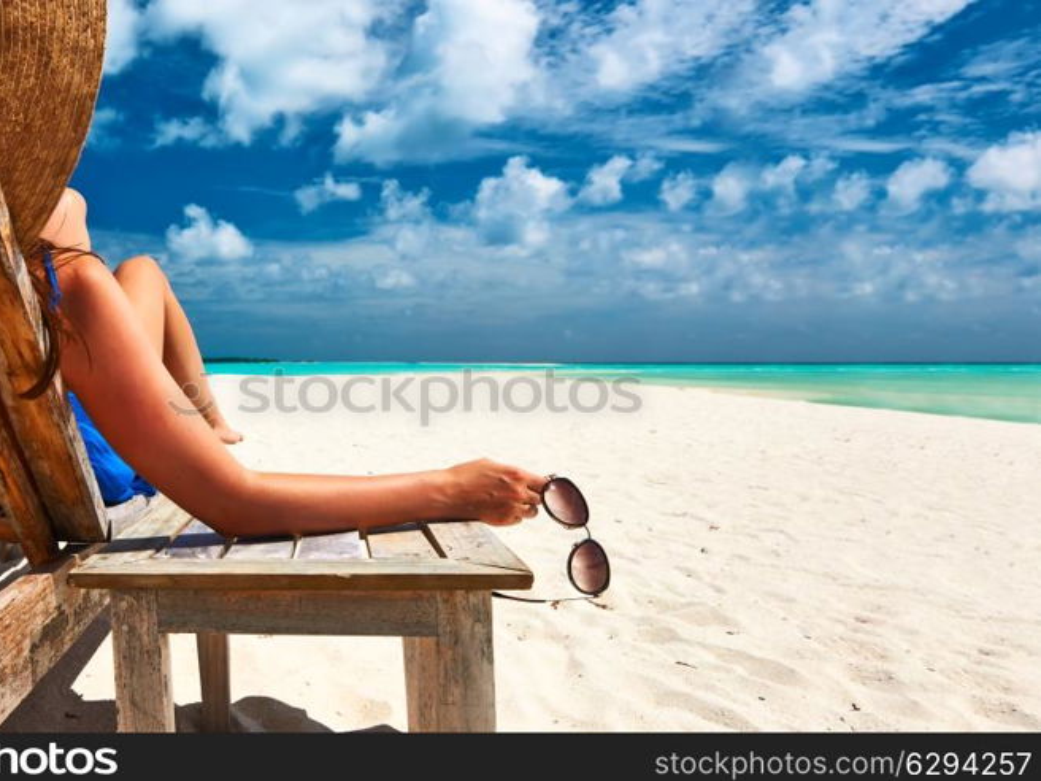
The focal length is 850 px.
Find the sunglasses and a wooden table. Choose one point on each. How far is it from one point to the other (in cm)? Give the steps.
Sunglasses: pixel (583, 550), depth ≈ 98.0 cm
Wooden table: pixel (305, 602), depth ≈ 76.3 cm
Gap across the image ≈ 29.5 cm
Depth gap = 98.0 − 76.3 = 21.7 cm
Straight-line distance = √(gap across the image² + depth gap²) = √(29.5² + 21.7²) = 36.6 cm
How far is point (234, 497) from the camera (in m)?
0.880
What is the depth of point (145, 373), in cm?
86.8
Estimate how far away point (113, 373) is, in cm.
87.0
